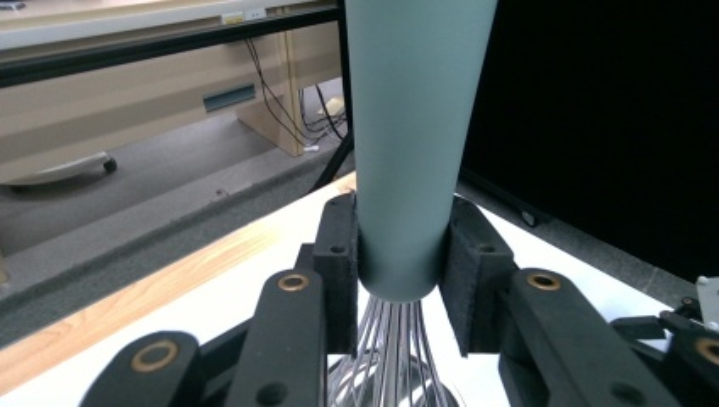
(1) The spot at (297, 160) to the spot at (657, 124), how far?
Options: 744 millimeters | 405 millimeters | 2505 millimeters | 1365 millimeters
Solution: 1365 millimeters
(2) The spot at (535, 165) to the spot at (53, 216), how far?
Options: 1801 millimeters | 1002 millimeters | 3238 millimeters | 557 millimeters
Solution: 1801 millimeters
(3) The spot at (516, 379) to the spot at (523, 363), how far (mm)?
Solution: 3 millimeters
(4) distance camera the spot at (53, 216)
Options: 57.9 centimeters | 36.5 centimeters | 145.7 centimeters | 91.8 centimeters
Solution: 145.7 centimeters
